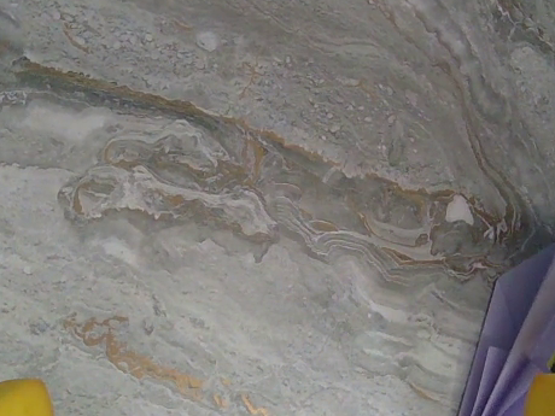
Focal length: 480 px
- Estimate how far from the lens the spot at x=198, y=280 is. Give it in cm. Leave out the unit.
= 23.4
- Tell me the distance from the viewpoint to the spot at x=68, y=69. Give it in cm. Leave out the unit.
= 22.2
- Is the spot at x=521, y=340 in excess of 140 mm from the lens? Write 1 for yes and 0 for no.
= 1
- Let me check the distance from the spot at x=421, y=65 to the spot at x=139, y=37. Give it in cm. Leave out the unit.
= 16.7
